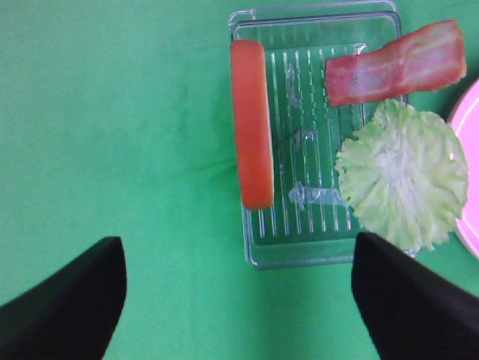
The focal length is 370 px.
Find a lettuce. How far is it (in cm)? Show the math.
Position in the image: (405, 176)
Endpoints: (344, 140), (463, 207)
Size in pixels = √((463 - 344)² + (207 - 140)²) = 137 px
True size ≈ 11.2 cm
Depth = focal length × true size / size in pixels = 370 × 11.2 / 137 = 30.2 cm
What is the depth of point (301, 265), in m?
0.33
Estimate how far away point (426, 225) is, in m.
0.27
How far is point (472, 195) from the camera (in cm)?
32.2
